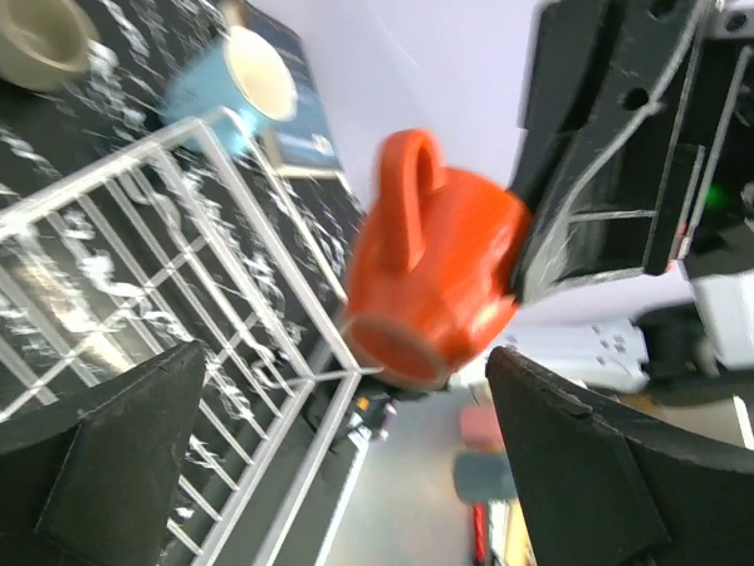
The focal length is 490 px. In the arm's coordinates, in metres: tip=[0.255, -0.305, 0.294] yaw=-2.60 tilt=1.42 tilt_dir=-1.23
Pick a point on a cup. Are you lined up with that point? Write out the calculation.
Cup: at (442, 234)
Going straight down, the gripper lands at: (347, 349)
Error right in the picture ≈ 0.001 m
Error up in the picture ≈ 0.029 m
Picture right, in the arm's axes = (cos(yaw), sin(yaw)) = (cos(-2.60), sin(-2.60)) = (-0.857, -0.516)
Picture up, in the arm's axes = (-sin(yaw), cos(yaw)) = (0.516, -0.857)
Move = error right × picture right + error up × picture up = 0.001 × (-0.857, -0.516) + 0.029 × (0.516, -0.857) = (0.014, -0.025) m
New position = tip + move = (0.255, -0.305) + (0.014, -0.025) = (0.269, -0.330) m
Distance to move = √(0.014² + (-0.025)²) = 0.029 m
Lined up (within 0.02 m)? 0.029 ≥ 0.02, so no
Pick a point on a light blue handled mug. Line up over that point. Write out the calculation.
Light blue handled mug: at (241, 74)
Going straight down, the gripper lands at: (347, 349)
Error right in the picture ≈ 0.070 m, after correcting for the viewing angle (in raw pixels, the point is left of the landing spot)
Error up in the picture ≈ 0.301 m
Picture right, in the arm's axes = (cos(yaw), sin(yaw)) = (cos(-2.60), sin(-2.60)) = (-0.857, -0.516)
Picture up, in the arm's axes = (-sin(yaw), cos(yaw)) = (0.516, -0.857)
Move = error right × picture right + error up × picture up = 0.070 × (-0.857, -0.516) + 0.301 × (0.516, -0.857) = (0.095, -0.294) m
New position = tip + move = (0.255, -0.305) + (0.095, -0.294) = (0.350, -0.599) m
Distance to move = √(0.095² + (-0.294)²) = 0.309 m
Lined up already (within 0.02 m)? 0.309 ≥ 0.02, so no
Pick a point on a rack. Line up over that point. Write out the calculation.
Rack: at (52, 341)
Going straight down, the gripper lands at: (347, 349)
Error right in the picture ≈ 0.025 m, after correcting for the viewing angle (in raw pixels, the point is left of the landing spot)
Error up in the picture ≈ 0.065 m
Picture right, in the arm's axes = (cos(yaw), sin(yaw)) = (cos(-2.60), sin(-2.60)) = (-0.857, -0.516)
Picture up, in the arm's axes = (-sin(yaw), cos(yaw)) = (0.516, -0.857)
Move = error right × picture right + error up × picture up = 0.025 × (-0.857, -0.516) + 0.065 × (0.516, -0.857) = (0.012, -0.069) m
New position = tip + move = (0.255, -0.305) + (0.012, -0.069) = (0.267, -0.374) m
Distance to move = √(0.012² + (-0.069)²) = 0.070 m
Lined up already (within 0.02 m)? 0.070 ≥ 0.02, so no
